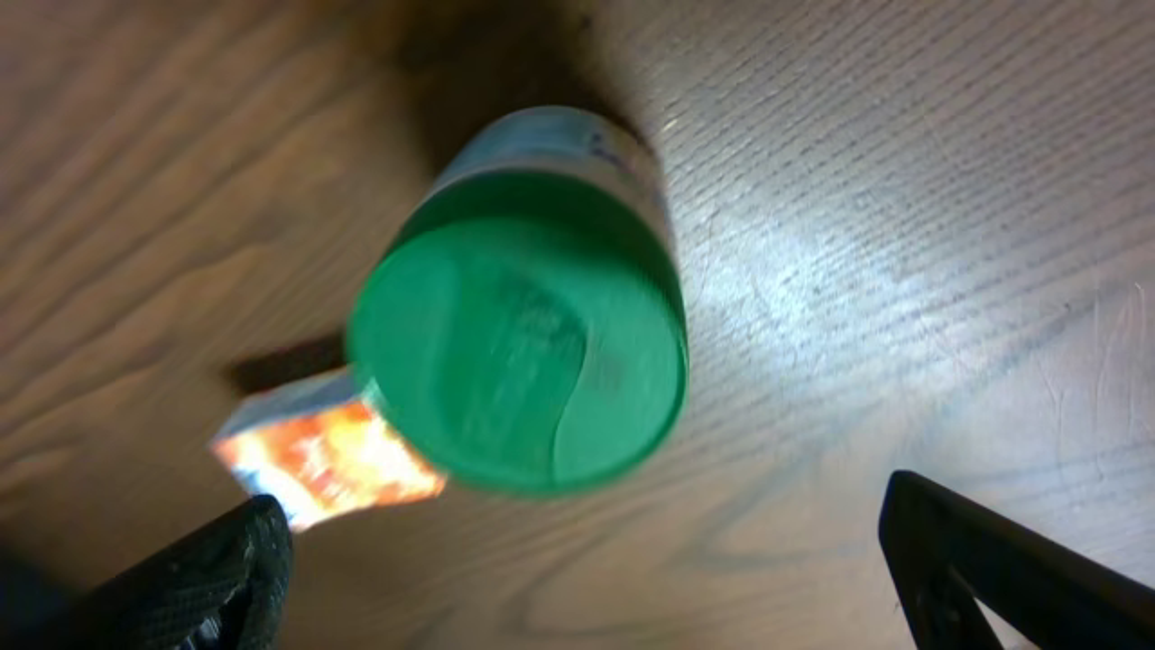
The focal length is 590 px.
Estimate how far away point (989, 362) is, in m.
0.199
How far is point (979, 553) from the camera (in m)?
0.073
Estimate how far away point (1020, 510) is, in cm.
23.4
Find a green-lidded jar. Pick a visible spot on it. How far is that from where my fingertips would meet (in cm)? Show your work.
Where the fingertips would meet: at (571, 537), depth ≈ 9.5 cm
Green-lidded jar: at (518, 354), depth ≈ 11.2 cm
Forward = object depth − fingertip depth = 11.2 − 9.5 = 1.7 cm
Right of the fingertips ≈ -1.0 cm
Down from the fingertips ≈ -2.9 cm
Total distance = √(forward² + right² + down²) = √(1.7² + (-1.0)² + (-2.9)²) = 3.5 cm
